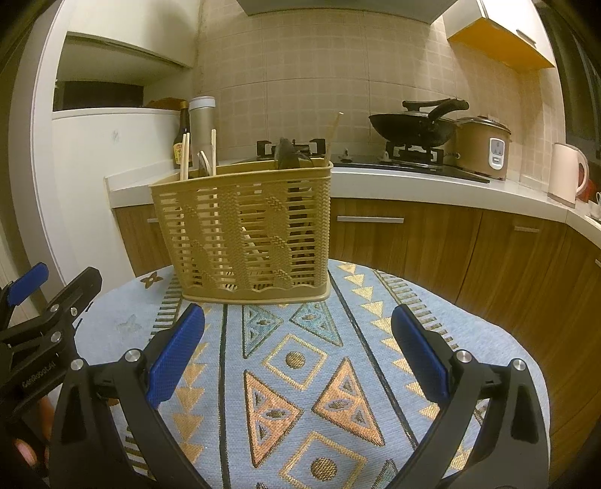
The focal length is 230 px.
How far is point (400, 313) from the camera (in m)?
0.10
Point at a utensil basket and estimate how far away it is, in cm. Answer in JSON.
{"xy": [244, 233], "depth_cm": 21.7}
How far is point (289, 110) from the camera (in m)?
0.89
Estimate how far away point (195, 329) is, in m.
0.10
